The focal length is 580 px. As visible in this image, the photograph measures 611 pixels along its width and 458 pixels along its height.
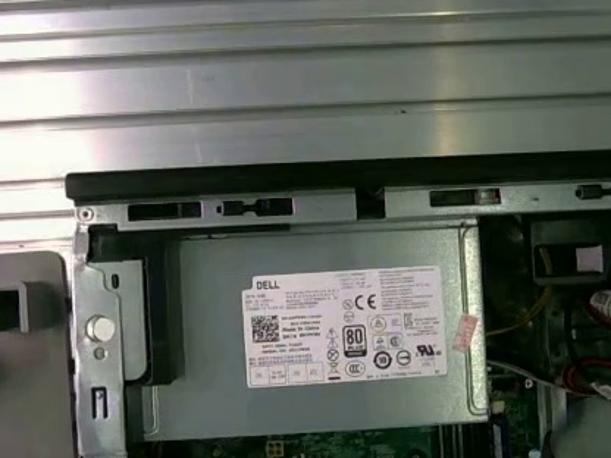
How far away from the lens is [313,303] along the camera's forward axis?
22.4 centimetres

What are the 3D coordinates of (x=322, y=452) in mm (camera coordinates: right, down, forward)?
(10, 140, 357)

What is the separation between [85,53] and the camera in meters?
0.379

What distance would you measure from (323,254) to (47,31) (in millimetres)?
273

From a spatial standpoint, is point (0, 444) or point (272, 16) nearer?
point (0, 444)

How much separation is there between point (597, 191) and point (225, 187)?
13.9cm

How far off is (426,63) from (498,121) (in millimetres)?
62

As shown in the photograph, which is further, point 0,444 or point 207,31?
point 207,31

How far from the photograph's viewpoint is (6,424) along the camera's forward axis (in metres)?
0.344

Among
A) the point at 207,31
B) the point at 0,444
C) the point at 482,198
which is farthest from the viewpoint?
the point at 207,31

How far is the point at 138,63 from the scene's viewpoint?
0.382 m

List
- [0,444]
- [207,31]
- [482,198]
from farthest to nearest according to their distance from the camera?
[207,31], [0,444], [482,198]

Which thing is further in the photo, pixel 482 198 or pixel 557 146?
pixel 557 146

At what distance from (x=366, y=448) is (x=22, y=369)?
223 mm

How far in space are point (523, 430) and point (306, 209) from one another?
0.246 m

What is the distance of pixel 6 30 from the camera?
0.374 m

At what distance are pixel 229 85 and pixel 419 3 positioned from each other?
140mm

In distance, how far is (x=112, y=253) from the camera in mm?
205

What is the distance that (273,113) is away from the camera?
39.1cm

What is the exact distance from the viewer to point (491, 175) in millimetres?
225

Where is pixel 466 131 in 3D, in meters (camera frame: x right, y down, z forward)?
(0.107, -0.065, 0.407)

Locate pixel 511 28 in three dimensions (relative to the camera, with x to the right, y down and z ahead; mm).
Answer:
(139, -135, 418)

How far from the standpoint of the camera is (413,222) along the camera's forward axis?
229mm
